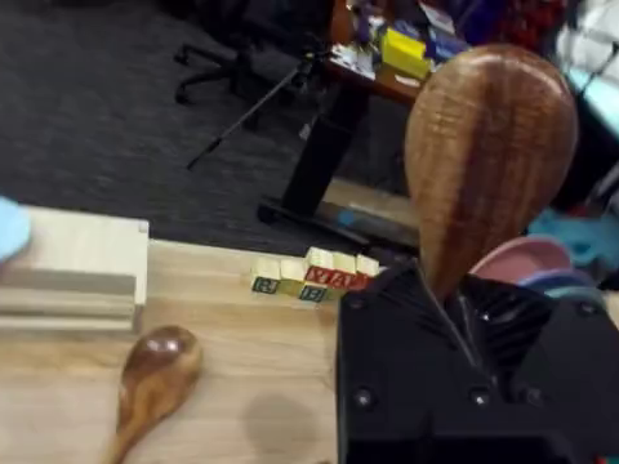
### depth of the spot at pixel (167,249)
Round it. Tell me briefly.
Roughly 2 ft.

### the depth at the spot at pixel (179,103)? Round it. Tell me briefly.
About 8 ft.

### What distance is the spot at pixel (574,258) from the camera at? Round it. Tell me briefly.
Close to 6 ft.

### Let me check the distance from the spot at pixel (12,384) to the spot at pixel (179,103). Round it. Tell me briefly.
7 ft

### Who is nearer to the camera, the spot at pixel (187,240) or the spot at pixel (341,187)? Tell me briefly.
Going with the spot at pixel (187,240).

